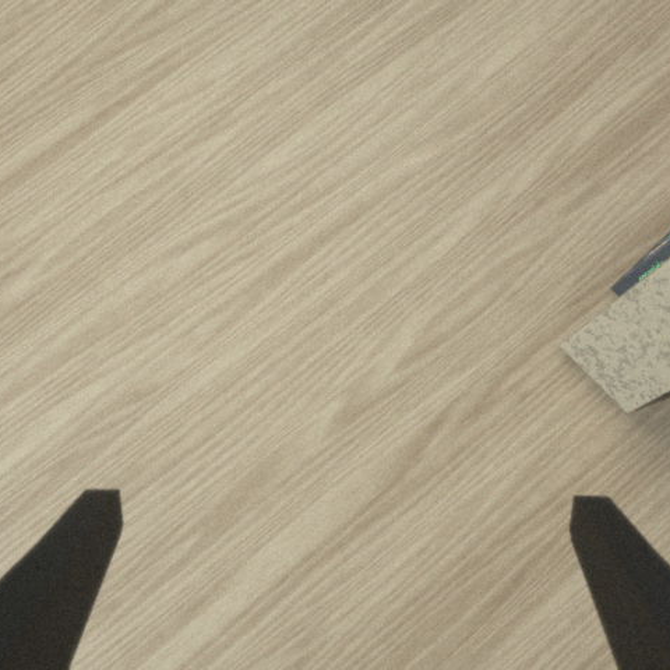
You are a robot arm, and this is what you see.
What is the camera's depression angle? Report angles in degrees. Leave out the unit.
78

